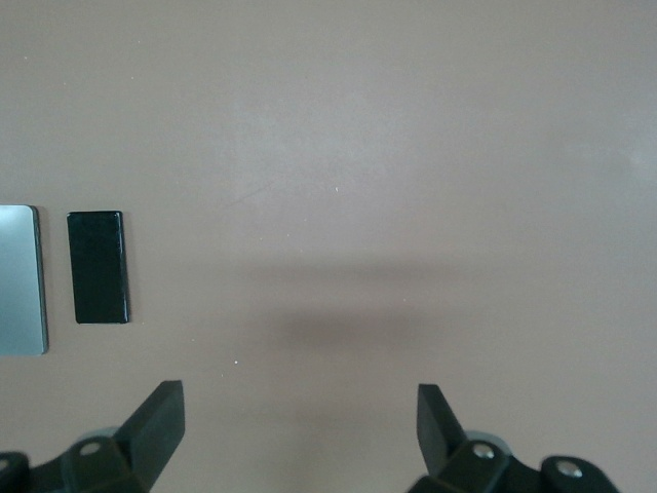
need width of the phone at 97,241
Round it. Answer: I'd say 7 centimetres.
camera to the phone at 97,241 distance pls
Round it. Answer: 54 centimetres or so.
